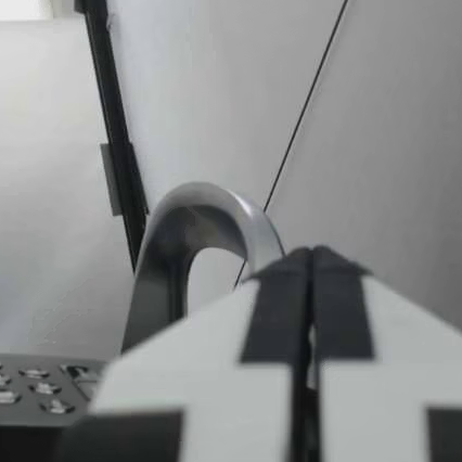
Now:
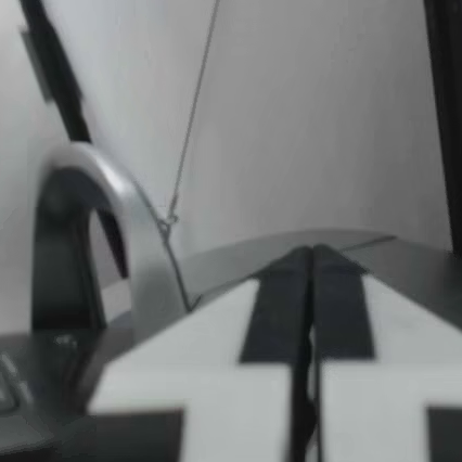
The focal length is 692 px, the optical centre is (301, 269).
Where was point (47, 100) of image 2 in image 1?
[115, 212]
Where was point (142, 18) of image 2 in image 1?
[222, 137]
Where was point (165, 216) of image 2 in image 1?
hidden
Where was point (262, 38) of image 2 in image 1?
[338, 153]
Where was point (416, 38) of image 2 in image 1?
out of view
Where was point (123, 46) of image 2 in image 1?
[198, 162]
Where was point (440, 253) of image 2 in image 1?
out of view
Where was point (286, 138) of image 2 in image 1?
[350, 246]
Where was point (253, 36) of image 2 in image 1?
[328, 151]
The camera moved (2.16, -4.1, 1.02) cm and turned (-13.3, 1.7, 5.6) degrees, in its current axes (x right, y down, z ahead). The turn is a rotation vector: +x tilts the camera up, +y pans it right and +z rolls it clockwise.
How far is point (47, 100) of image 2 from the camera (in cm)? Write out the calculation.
Same point in image 1: (115, 212)
Lens distortion: small
Corrected for the turn = (115, 212) rotated by (13.3, -1.7, -5.6) degrees = (71, 64)
Disparity in y = 64 − 100 = -36 px
Pixels from centre = 64 − 269 = -205 px
Depth = (focal length × move down − pixels from centre × move ahead) ÷ disparity = (692 × (-4.1) − (-205) × 1.02) ÷ (-36) = (-2837.2 − (-209.1)) ÷ (-36) = -2628.1 ÷ (-36) = 73.0 cm
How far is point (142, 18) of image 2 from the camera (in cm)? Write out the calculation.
Same point in image 1: (222, 137)
Lens distortion: small
Corrected for the turn = (222, 137) rotated by (13.3, -1.7, -5.6) degrees = (173, -31)
Disparity in y = -31 − 18 = -49 px
Pixels from centre = -31 − 269 = -300 px
Depth = (focal length × move down − pixels from centre × move ahead) ÷ disparity = (692 × (-4.1) − (-300) × 1.02) ÷ (-49) = (-2837.2 − (-306)) ÷ (-49) = -2531.2 ÷ (-49) = 51.7 cm
